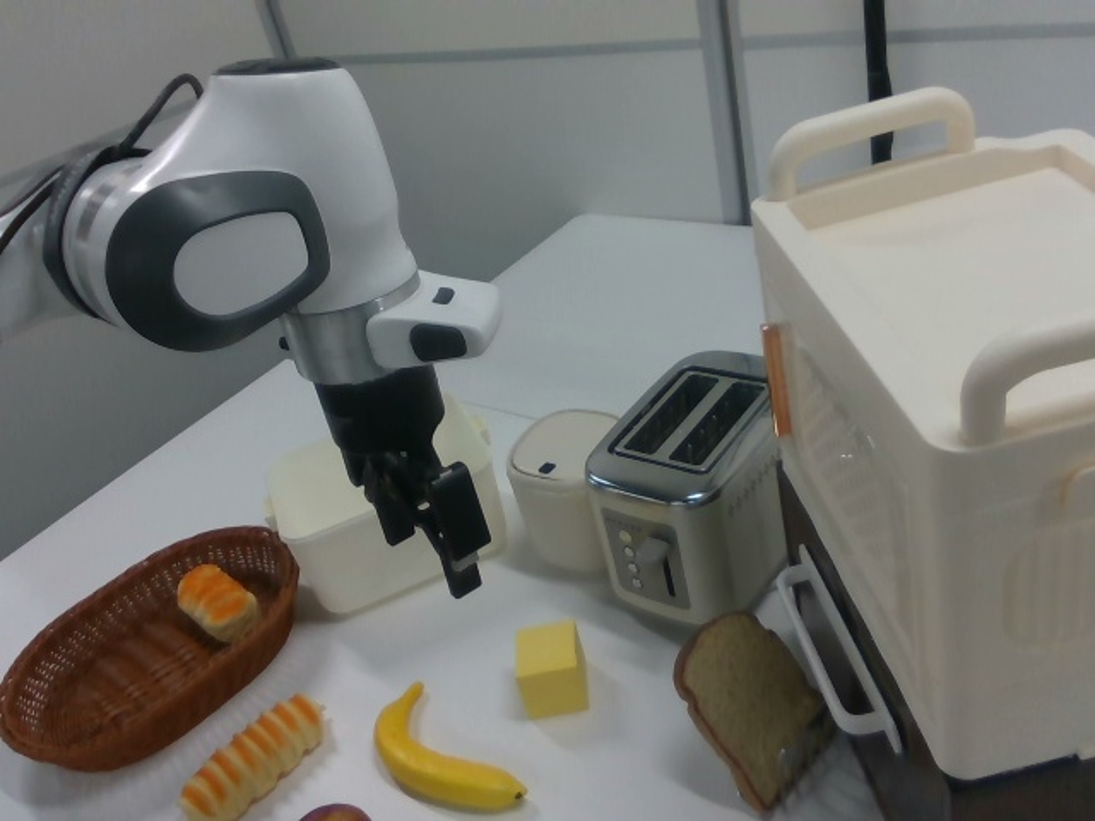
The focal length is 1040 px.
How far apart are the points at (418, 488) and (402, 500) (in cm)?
1.7
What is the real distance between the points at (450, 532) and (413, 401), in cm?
8.5
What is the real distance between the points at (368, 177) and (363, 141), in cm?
1.9
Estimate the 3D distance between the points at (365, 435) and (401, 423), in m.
0.023
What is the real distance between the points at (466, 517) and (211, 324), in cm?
20.2
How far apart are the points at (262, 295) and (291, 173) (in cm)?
6.7
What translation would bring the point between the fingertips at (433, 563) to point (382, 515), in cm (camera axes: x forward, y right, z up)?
1.5, -3.9, 3.2
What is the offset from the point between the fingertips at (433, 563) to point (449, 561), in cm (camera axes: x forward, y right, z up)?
-5.6, 1.6, 0.9
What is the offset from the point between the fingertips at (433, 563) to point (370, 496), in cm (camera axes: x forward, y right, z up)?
1.0, -4.6, 4.6
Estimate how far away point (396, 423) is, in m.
0.637
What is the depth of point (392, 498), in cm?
75.0
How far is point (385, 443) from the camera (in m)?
0.642
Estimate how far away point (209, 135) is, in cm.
53.1
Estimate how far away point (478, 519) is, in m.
0.651
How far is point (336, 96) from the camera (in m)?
0.554
